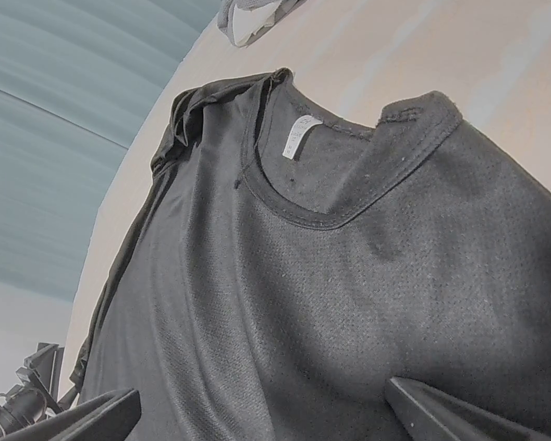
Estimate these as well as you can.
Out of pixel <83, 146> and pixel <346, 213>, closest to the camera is pixel <346, 213>.
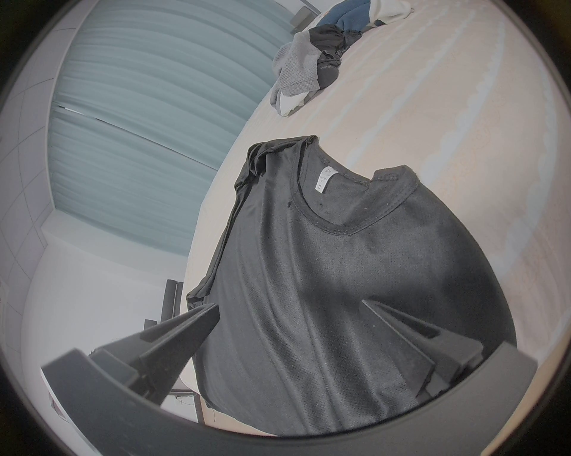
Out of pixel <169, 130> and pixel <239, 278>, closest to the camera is pixel <239, 278>.
